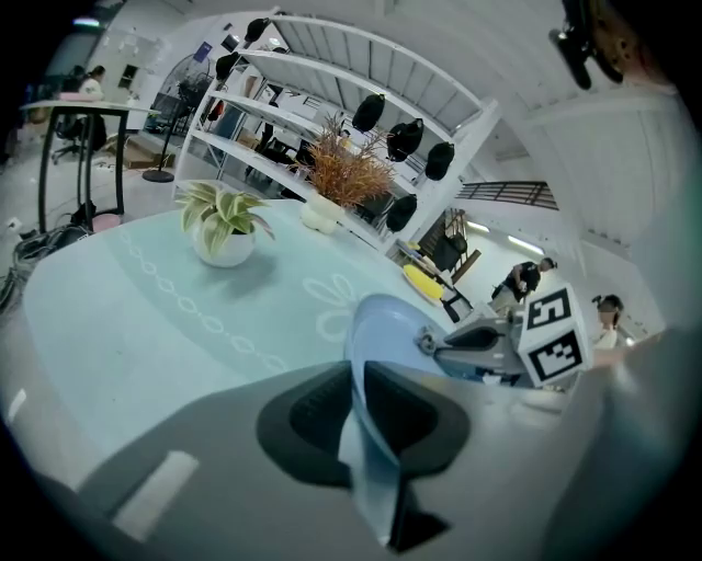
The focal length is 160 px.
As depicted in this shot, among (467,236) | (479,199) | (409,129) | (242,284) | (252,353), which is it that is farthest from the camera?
(467,236)

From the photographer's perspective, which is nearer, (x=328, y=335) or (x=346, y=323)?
(x=328, y=335)

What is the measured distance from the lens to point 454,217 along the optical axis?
4.91 metres

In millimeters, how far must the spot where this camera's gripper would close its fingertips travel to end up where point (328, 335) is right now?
65

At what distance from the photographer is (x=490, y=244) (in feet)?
13.57

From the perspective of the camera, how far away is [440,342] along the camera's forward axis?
0.23 m

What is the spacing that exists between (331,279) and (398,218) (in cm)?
84.1

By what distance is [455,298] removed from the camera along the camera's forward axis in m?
1.67

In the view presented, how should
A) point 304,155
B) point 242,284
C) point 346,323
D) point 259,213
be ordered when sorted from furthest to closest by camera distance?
point 304,155, point 259,213, point 346,323, point 242,284

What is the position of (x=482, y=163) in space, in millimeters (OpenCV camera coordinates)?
(3775, -3424, 3572)

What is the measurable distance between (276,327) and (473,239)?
6.33 metres

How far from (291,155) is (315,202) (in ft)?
8.63

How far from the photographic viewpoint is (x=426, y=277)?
53.3 cm

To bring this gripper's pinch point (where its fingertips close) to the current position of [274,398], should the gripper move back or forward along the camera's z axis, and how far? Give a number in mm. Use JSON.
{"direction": "back", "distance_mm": 54}

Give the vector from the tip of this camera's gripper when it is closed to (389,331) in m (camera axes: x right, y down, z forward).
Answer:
(0.039, 0.017, 0.101)

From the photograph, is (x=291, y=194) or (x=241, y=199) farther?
(x=291, y=194)

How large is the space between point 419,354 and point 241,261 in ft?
0.81

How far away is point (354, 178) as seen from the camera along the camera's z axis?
1.054 feet

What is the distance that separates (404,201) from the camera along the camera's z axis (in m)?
0.91

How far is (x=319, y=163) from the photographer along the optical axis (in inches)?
11.90

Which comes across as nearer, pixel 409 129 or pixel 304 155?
pixel 409 129

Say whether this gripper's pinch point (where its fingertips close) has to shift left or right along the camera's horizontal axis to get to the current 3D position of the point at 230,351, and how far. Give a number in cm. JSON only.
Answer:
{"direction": "left", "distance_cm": 9.7}

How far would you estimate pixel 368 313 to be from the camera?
0.681 ft

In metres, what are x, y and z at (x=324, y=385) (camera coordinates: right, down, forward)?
(-0.016, 0.054, 0.075)

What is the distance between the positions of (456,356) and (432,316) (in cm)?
23.7

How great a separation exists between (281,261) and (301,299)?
0.226 ft

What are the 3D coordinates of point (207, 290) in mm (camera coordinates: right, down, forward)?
(-128, 11, 116)
